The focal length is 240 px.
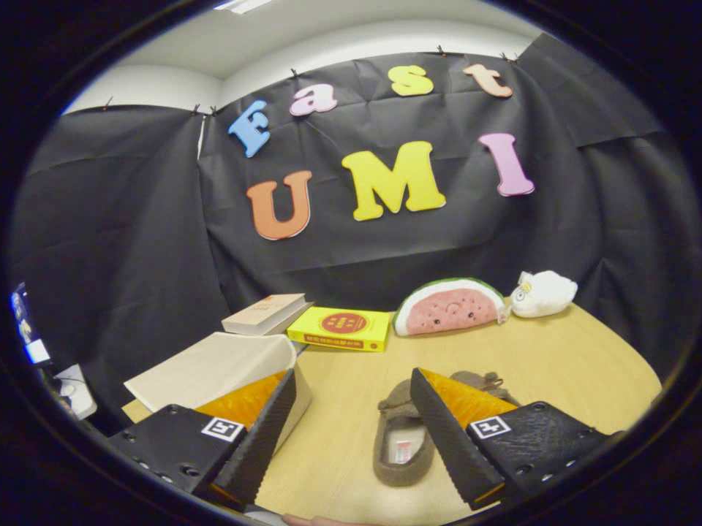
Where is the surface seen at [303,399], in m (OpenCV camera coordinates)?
(-0.089, 0.282, 0.350)

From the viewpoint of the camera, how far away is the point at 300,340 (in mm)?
587

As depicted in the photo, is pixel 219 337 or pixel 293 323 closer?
pixel 219 337

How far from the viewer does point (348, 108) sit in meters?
0.825

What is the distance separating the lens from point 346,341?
0.550m

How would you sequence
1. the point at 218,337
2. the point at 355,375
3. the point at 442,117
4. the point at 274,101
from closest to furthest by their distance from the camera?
the point at 218,337, the point at 355,375, the point at 442,117, the point at 274,101

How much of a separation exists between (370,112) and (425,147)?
306mm

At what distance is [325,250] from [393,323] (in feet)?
1.531

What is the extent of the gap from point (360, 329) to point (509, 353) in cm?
36.9

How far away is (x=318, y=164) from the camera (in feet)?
2.996

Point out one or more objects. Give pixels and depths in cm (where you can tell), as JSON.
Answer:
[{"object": "desk", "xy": [565, 364]}, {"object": "watermelon plush", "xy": [447, 306], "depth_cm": 53.8}, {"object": "storage box", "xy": [228, 372]}, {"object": "books", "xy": [265, 313], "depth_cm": 64.5}]

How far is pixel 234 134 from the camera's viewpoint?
103.1cm

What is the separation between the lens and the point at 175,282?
34.31 inches

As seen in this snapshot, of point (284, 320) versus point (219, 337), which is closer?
point (219, 337)

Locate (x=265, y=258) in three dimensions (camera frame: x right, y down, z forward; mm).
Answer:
(-389, -22, 1031)

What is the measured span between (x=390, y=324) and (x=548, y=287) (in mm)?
458

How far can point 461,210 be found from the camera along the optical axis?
77.0cm

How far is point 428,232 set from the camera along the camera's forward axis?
826 mm
